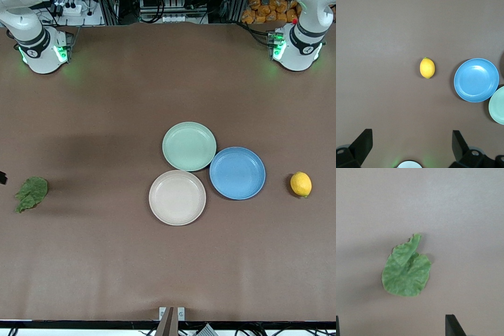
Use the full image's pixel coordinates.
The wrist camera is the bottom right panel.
For alignment with the lettuce near 407,271, would you move the gripper left or right?

right

Along the approach axis only, how far from the fingertips to the lettuce near 407,271 in mm?

234 mm

